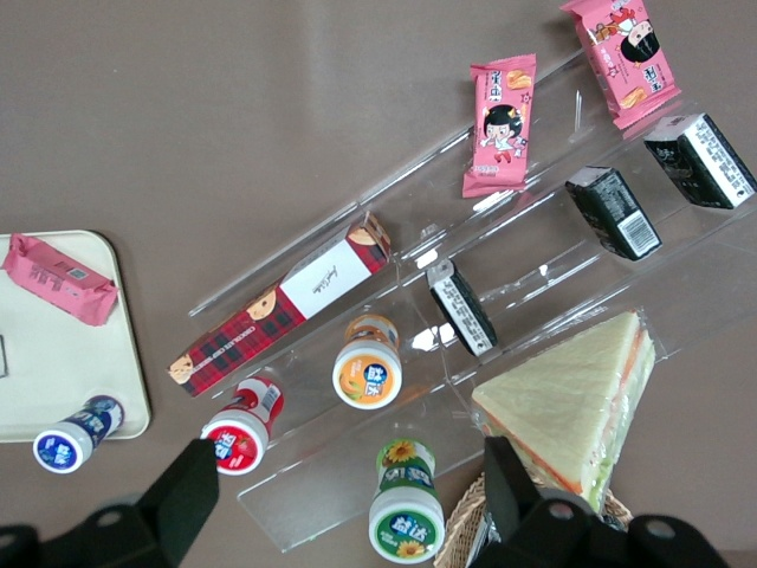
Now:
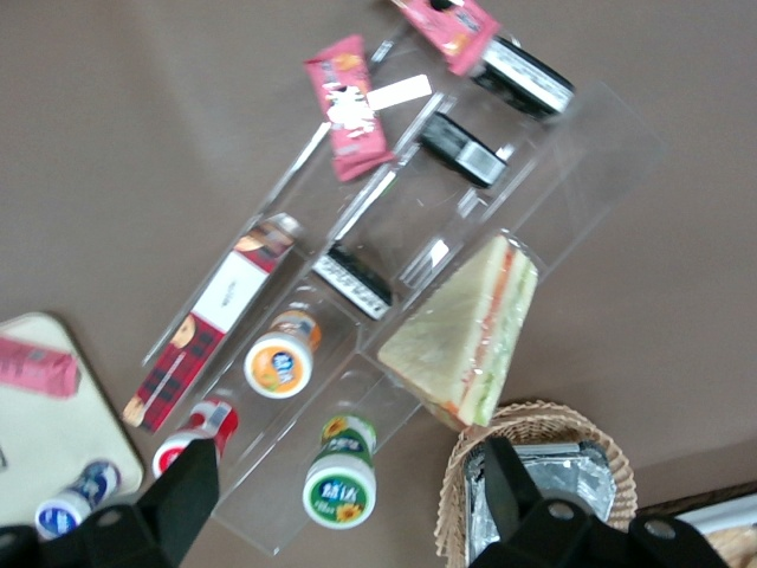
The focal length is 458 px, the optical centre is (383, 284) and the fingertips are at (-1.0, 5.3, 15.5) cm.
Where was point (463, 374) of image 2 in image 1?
[591, 455]
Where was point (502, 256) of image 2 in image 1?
[634, 334]
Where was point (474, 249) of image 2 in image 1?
[600, 315]
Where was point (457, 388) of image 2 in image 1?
[585, 470]
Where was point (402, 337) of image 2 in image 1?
[508, 386]
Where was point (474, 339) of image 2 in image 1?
[604, 420]
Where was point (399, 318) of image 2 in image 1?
[503, 362]
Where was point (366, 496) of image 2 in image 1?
[435, 537]
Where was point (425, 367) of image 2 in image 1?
[539, 430]
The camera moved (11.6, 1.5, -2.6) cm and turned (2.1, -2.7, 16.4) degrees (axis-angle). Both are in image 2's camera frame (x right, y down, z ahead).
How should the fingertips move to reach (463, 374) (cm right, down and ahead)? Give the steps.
In image 1: (591, 455)
Lens distortion: small
With the camera's turn undone = (591, 455) rotated by (-2.1, 2.7, -16.4) degrees = (664, 407)
Disparity in x = 664 − 463 = 201 px
Pixels from centre = 664 − 383 = 281 px
Depth = (focal length × move right − pixels from centre × move ahead) ÷ disparity = (458 × 11.6 − 281 × (-2.6)) ÷ 201 = (5312.8 − (-730.6)) ÷ 201 = 6043.4 ÷ 201 = 30.1 cm
Right of the camera = (x − centre x) × depth ÷ focal length = (463 − 383) × 30.1 ÷ 458 = 5.3 cm
Down from the camera = (y − centre y) × depth ÷ focal length = (374 − 284) × 30.1 ÷ 458 = 5.9 cm
Offset = (right, down, depth) − fingertips = (5.3, 5.9, 30.1) − (-1.0, 5.3, 15.5) = (6.3, 0.6, 14.6) cm
Is that point where the fingertips would close? no
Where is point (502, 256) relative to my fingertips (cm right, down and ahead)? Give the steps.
In image 1: (634, 334)
Lens distortion: small
With the camera's turn undone = (634, 334) rotated by (-2.1, 2.7, -16.4) degrees = (670, 274)
Disparity in x = 670 − 502 = 168 px
Pixels from centre = 670 − 383 = 287 px
Depth = (focal length × move right − pixels from centre × move ahead) ÷ disparity = (458 × 11.6 − 287 × (-2.6)) ÷ 168 = (5312.8 − (-746.2)) ÷ 168 = 6059 ÷ 168 = 36.1 cm
Right of the camera = (x − centre x) × depth ÷ focal length = (502 − 383) × 36.1 ÷ 458 = 9.4 cm
Down from the camera = (y − centre y) × depth ÷ focal length = (256 − 284) × 36.1 ÷ 458 = -2.2 cm
Offset = (right, down, depth) − fingertips = (9.4, -2.2, 36.1) − (-1.0, 5.3, 15.5) = (10.4, -7.5, 20.6) cm
Is that point where the fingertips would close? no
